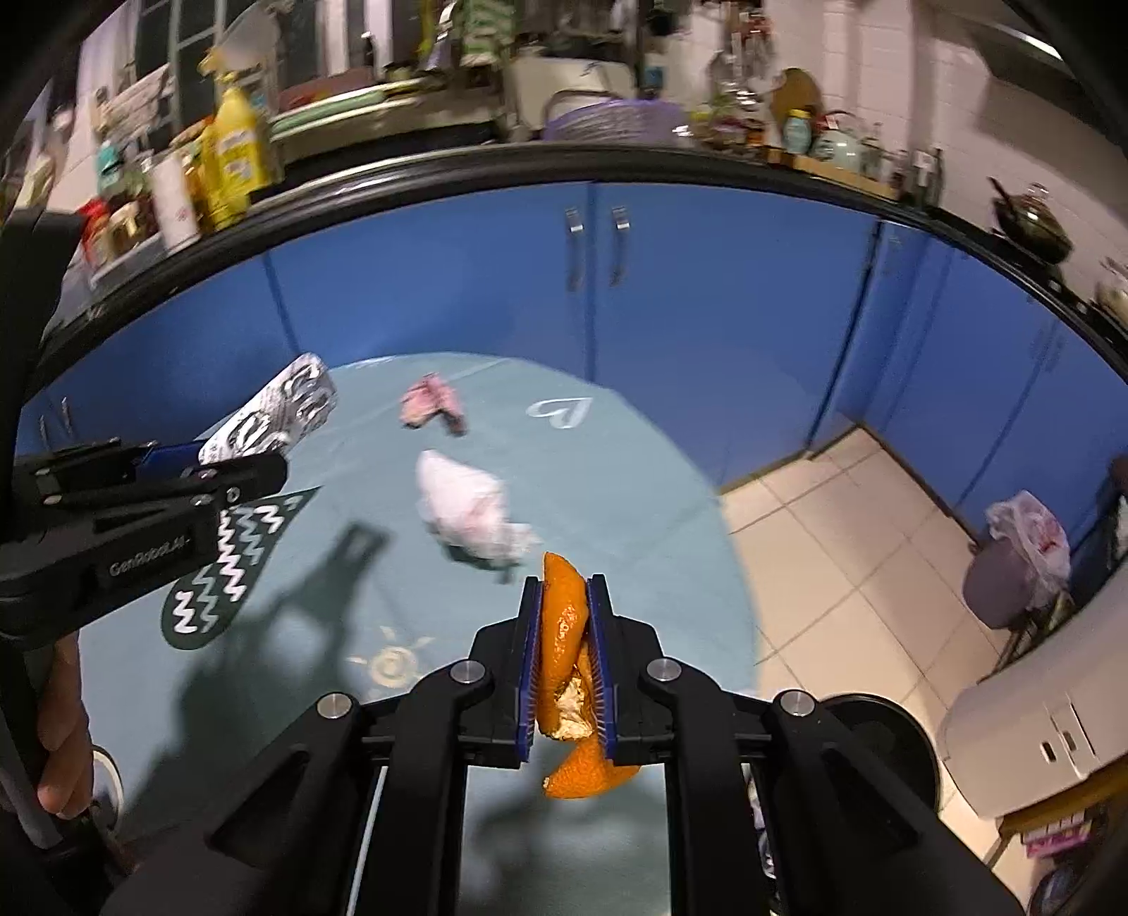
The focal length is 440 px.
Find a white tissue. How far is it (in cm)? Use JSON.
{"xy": [464, 500], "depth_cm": 23.4}
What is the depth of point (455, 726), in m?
0.062
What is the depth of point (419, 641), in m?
0.210
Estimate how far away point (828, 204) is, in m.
0.569
